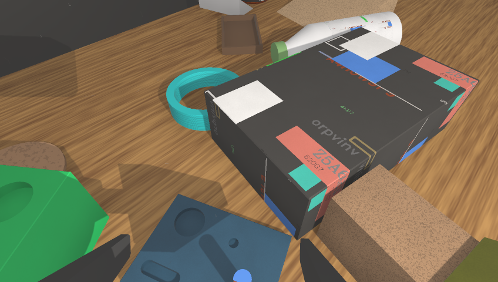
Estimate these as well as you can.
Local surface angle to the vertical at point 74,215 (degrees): 0
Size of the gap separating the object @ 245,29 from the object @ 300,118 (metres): 0.114
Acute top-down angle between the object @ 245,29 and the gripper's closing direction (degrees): 84
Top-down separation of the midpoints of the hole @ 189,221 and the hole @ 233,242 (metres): 0.041
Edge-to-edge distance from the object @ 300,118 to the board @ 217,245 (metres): 0.004
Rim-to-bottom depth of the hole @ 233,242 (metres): 0.004
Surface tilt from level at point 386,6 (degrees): 89
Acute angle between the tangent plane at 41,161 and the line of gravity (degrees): 90
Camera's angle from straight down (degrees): 42
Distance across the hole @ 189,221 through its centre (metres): 0.025
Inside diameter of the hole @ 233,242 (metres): 0.008
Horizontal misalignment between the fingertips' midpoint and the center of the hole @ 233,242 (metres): 0.026
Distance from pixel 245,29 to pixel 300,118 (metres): 0.309
